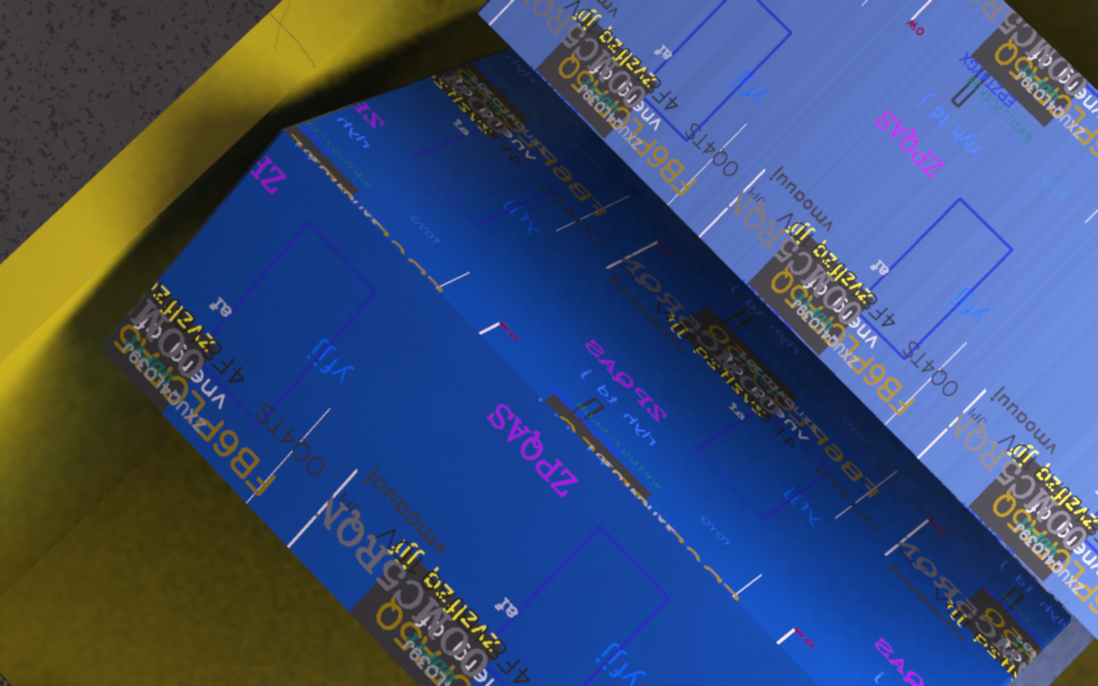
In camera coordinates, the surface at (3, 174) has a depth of 95.2 centimetres.
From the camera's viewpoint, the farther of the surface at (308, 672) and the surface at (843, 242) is the surface at (308, 672).
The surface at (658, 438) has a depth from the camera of 71.5 centimetres.
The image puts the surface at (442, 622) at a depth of 71.5 centimetres.
